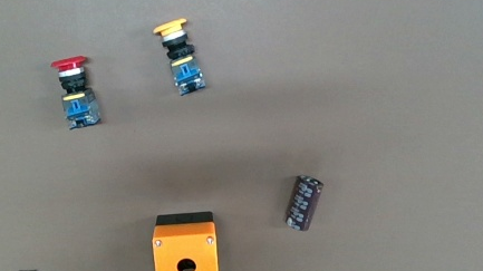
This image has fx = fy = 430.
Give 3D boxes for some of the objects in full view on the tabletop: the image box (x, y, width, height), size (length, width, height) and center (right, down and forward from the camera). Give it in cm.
black cylindrical capacitor: [286, 175, 37, 56]; [6.3, 2.8, 2.8]; [7.4, 8.1, 54.0] cm

